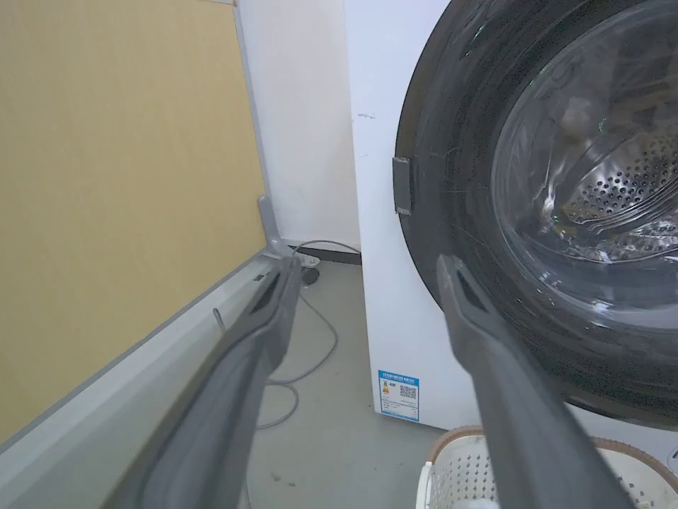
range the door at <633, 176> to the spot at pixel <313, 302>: 32.6 in.
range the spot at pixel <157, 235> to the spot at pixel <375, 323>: 22.9 in.
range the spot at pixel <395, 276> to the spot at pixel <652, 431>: 16.2 in.
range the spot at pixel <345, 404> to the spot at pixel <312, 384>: 3.7 in.
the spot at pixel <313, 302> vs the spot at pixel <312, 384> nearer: The spot at pixel <312, 384>.
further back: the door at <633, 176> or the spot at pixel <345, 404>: The spot at pixel <345, 404>.
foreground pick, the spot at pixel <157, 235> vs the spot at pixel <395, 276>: The spot at pixel <395, 276>.
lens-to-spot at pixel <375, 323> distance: 20.6 in.
